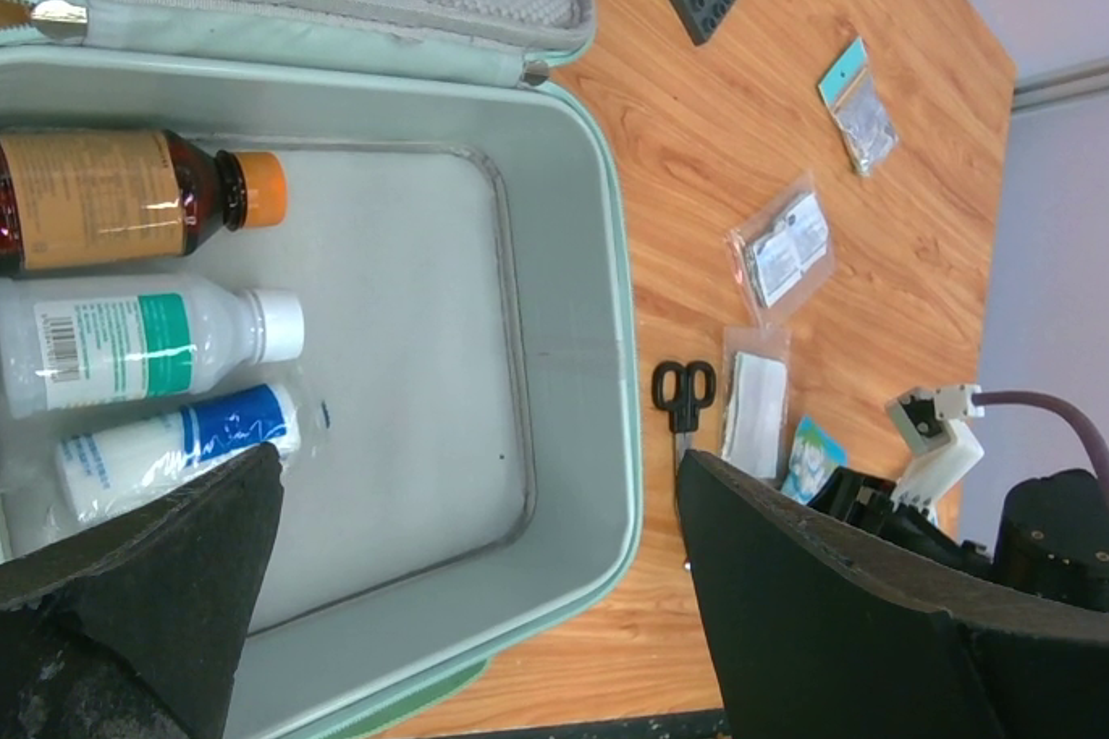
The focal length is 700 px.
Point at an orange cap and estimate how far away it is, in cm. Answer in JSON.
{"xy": [259, 165], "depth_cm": 25.7}
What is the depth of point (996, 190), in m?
0.779
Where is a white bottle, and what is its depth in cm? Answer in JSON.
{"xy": [122, 338], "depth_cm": 22.5}
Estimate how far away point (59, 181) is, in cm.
21.3
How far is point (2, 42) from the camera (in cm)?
17.8
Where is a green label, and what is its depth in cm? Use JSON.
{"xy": [170, 351], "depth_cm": 23.3}
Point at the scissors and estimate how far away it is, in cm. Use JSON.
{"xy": [684, 403], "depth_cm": 46.5}
